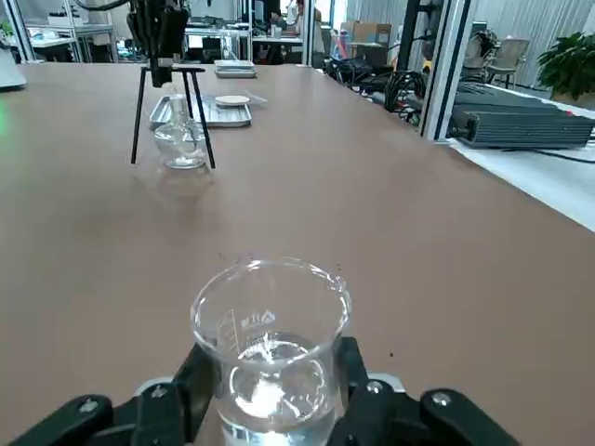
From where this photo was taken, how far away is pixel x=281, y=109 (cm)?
It's roughly 87.2cm from the lens.

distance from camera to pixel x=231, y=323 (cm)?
Roughly 16.2cm.

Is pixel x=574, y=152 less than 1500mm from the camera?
Yes.

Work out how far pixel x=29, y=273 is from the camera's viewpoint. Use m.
Pixel x=29, y=273 sits about 0.299m away.

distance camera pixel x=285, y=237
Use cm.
Estimated at 36.9cm.

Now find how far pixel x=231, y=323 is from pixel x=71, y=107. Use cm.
Roughly 86.8cm.

